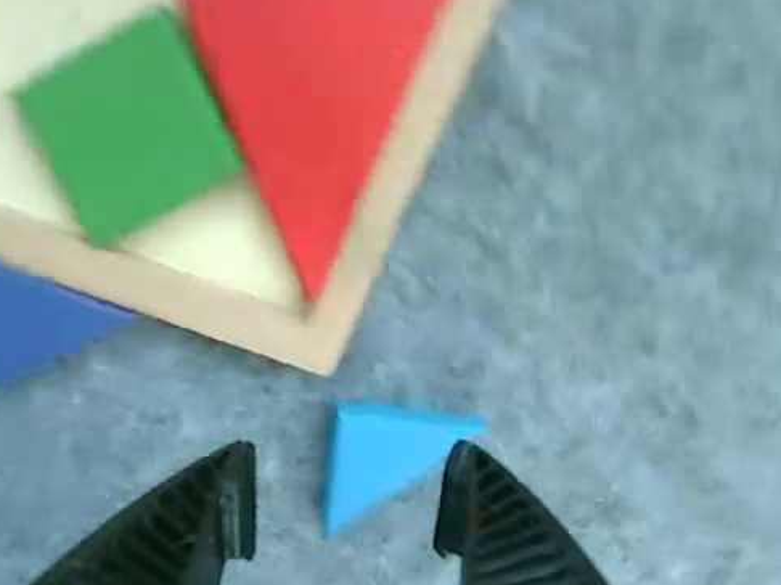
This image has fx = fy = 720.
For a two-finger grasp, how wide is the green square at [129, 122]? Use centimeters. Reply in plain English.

Width-wise, the green square at [129, 122] comes in at 3.6 centimeters.

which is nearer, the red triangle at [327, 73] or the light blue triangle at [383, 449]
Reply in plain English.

Looking at the red triangle at [327, 73] and the light blue triangle at [383, 449], the camera sits closer to the red triangle.

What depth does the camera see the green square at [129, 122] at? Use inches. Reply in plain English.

Measured from the camera, the green square at [129, 122] is 5.7 inches away.

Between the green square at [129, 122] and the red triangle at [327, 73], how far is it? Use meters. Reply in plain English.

Measured point to point, the red triangle at [327, 73] and the green square at [129, 122] are 0.040 meters apart.

